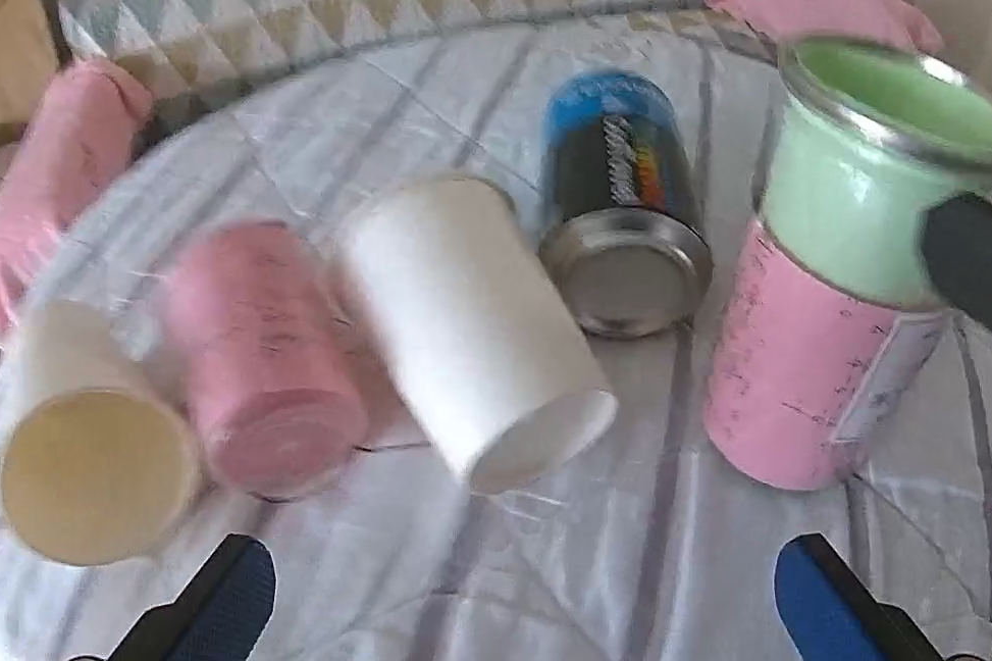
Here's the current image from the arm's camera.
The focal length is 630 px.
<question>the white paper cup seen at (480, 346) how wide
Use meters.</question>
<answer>0.055</answer>
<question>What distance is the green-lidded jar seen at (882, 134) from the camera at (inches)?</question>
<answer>4.1</answer>
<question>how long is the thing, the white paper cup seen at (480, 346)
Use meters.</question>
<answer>0.100</answer>
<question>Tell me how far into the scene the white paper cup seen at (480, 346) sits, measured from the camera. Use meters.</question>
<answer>0.170</answer>
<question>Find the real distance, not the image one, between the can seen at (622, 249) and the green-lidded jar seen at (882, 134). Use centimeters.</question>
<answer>10.8</answer>
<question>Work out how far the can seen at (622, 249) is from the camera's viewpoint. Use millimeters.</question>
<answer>204</answer>
